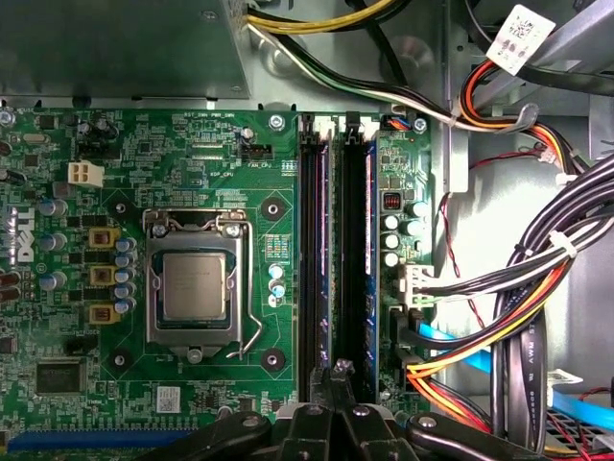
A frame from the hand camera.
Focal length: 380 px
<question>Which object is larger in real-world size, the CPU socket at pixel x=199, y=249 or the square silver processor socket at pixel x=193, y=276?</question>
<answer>The CPU socket.</answer>
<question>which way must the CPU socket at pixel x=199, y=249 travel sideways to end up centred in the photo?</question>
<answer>Right.</answer>
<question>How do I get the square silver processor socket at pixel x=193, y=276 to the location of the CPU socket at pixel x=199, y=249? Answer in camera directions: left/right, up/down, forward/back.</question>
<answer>Right 0.3 centimeters / up 1.3 centimeters / forward 0.1 centimeters.</answer>
